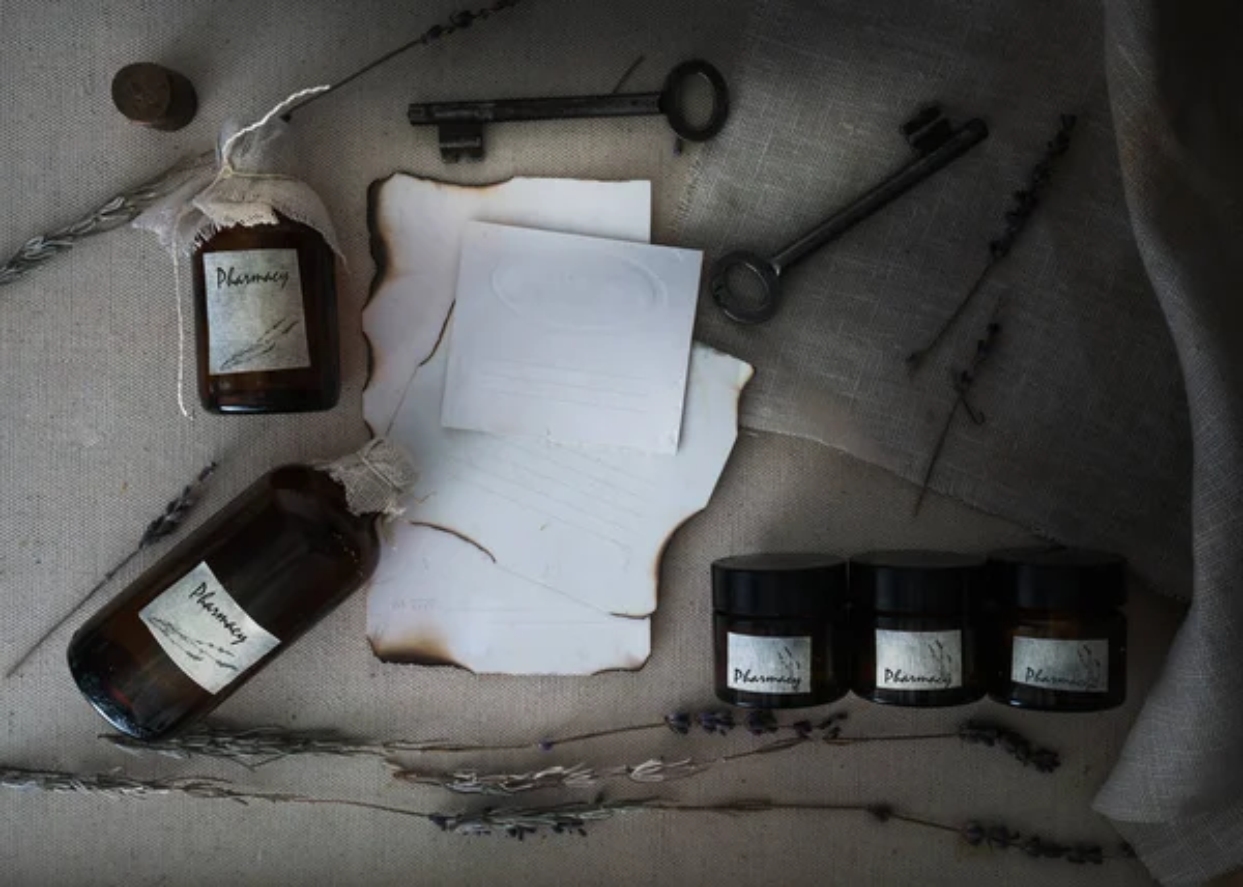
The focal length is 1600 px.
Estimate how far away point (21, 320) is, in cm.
51.7
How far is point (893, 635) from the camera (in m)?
0.468
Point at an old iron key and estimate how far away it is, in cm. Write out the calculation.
Location: (558, 108)
Edges: (417, 125), (728, 96)
Size in the image = sqrt((728 - 417)^2 + (125 - 96)^2) = 312 px
Actual size: about 9.8 cm
Depth = focal length * actual size / size in the image = 1600 * 9.8 / 312 = 50.3 cm
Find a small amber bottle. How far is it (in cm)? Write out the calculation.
Location: (235, 593)
Edges: (94, 705), (400, 456)
Size in the image = sqrt((400 - 94)^2 + (705 - 456)^2) = 395 px
Actual size: about 11.8 cm
Depth = focal length * actual size / size in the image = 1600 * 11.8 / 395 = 47.8 cm
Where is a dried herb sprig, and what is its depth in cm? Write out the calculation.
Location: (541, 778)
Edges: (102, 736), (1055, 753)
Size in the image = sqrt((1055 - 102)^2 + (753 - 736)^2) = 953 px
Actual size: about 30.3 cm
Depth = focal length * actual size / size in the image = 1600 * 30.3 / 953 = 50.9 cm
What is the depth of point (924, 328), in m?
0.502
